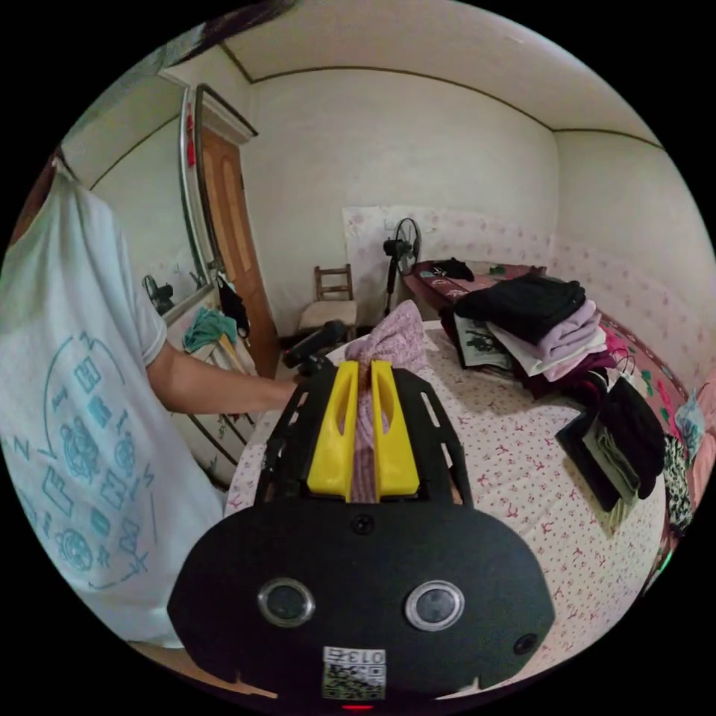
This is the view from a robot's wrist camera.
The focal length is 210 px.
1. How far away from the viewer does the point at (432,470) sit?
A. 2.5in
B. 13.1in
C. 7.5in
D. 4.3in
A
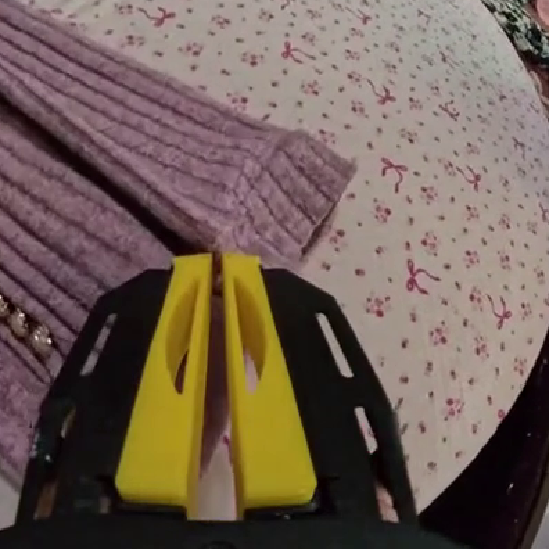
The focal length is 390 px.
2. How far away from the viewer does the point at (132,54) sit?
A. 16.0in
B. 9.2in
B
